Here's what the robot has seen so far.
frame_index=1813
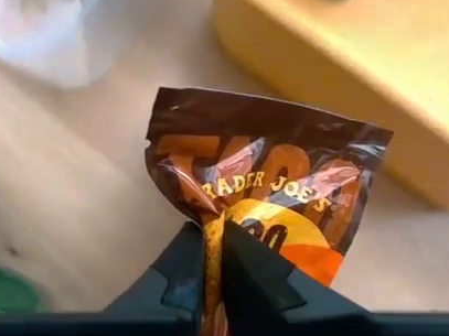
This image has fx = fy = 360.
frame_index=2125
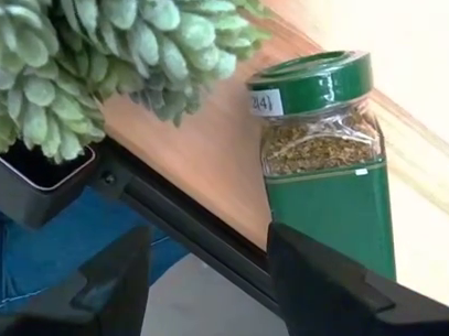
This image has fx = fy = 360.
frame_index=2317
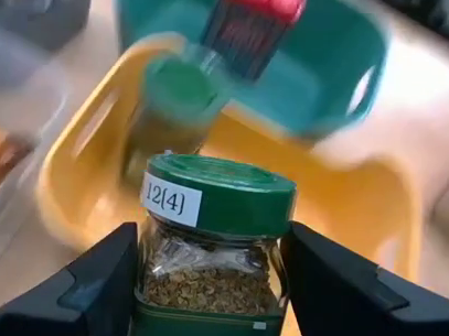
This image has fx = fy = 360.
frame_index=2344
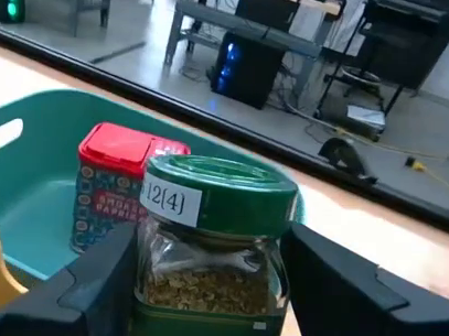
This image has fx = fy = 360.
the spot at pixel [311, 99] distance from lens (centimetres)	328.9
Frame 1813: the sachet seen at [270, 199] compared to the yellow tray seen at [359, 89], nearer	sachet
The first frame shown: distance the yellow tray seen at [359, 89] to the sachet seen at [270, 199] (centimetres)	5.6
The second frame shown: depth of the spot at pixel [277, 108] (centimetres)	12.5
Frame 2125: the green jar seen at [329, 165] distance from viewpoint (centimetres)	12.8
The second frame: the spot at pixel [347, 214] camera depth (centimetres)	13.3
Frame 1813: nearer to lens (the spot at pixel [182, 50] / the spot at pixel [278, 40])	spot at pixel [278, 40]
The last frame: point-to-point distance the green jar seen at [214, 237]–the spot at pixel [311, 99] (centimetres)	334.8
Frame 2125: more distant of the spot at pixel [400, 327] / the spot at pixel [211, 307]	spot at pixel [211, 307]
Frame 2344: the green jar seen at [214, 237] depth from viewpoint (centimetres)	8.7
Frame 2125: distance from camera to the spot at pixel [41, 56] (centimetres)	5.9
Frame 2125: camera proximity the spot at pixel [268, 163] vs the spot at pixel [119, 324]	spot at pixel [119, 324]
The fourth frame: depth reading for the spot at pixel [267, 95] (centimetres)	312.1
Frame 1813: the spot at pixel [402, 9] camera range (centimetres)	19.8
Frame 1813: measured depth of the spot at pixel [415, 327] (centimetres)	3.6
